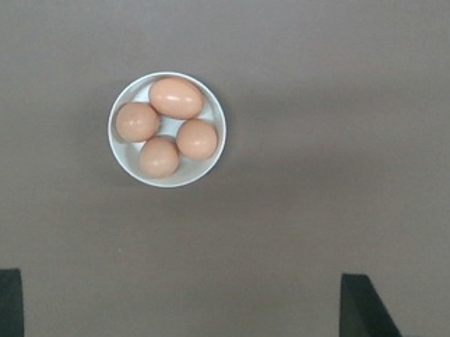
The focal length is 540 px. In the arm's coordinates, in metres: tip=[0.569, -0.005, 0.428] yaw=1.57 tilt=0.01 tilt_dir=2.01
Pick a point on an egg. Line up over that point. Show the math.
Egg: at (173, 97)
Going straight down, the gripper lands at: (204, 103)
Gap right in the image ≈ -0.031 m
Gap up in the image ≈ 0.009 m
Image right, in the arm's axes = (cos(yaw), sin(yaw)) = (cos(1.57), sin(1.57)) = (0.001, 1.000)
Image up, in the arm's axes = (-sin(yaw), cos(yaw)) = (-1.000, 0.001)
Move = gap right × image right + gap up × image up = -0.031 × (0.001, 1.000) + 0.009 × (-1.000, 0.001) = (-0.009, -0.031) m
Goal = tip + move = (0.569, -0.005) + (-0.009, -0.031) = (0.560, -0.036) m
Length of the move = √((-0.009)² + (-0.031)²) = 0.032 m
Already lined up (within 0.02 m)? 0.032 ≥ 0.02, so no
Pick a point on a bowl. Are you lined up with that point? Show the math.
Bowl: at (193, 169)
Going straight down, the gripper lands at: (204, 103)
Gap right in the image ≈ -0.013 m
Gap up in the image ≈ -0.067 m
Image right, in the arm's axes = (cos(yaw), sin(yaw)) = (cos(1.57), sin(1.57)) = (0.001, 1.000)
Image up, in the arm's axes = (-sin(yaw), cos(yaw)) = (-1.000, 0.001)
Move = gap right × image right + gap up × image up = -0.013 × (0.001, 1.000) + (-0.067) × (-1.000, 0.001) = (0.067, -0.013) m
Goal = tip + move = (0.569, -0.005) + (0.067, -0.013) = (0.636, -0.018) m
Length of the move = √(0.067² + (-0.013)²) = 0.068 m
Lined up (within 0.02 m)? 0.068 ≥ 0.02, so no
